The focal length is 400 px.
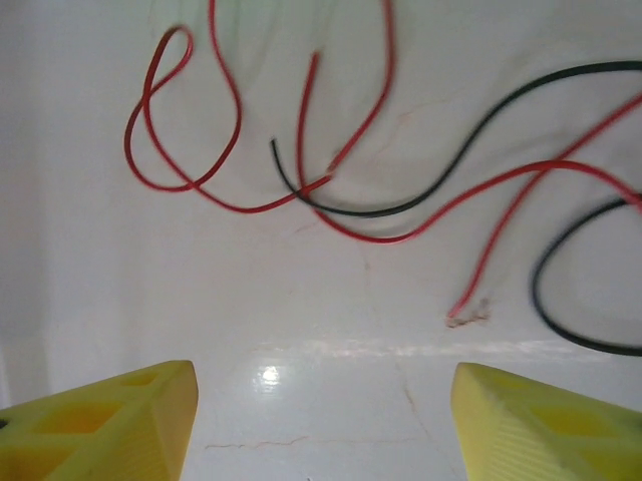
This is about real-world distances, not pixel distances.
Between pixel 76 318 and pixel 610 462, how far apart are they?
14.58 inches

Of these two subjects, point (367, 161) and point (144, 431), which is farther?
point (367, 161)

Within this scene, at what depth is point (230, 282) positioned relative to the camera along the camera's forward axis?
9.79 inches

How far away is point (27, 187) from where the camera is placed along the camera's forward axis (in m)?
0.323

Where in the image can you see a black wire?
(381, 212)

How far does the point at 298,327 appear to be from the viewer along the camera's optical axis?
233 millimetres

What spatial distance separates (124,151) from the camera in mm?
265

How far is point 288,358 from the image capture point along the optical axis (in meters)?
0.241

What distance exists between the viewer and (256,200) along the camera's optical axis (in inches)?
8.96

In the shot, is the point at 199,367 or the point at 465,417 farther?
the point at 199,367

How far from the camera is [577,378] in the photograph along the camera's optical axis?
173 millimetres

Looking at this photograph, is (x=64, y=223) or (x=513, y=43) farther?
(x=64, y=223)

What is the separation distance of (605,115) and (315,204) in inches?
5.12

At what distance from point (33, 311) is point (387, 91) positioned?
367 mm

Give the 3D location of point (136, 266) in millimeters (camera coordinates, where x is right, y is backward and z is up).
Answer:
(-132, -284, -19)

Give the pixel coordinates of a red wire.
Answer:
(239,115)

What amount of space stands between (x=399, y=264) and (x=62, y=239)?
275 mm

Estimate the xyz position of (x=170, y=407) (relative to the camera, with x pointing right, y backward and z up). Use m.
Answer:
(-0.030, -0.080, -0.034)

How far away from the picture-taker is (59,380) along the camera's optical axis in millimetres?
363
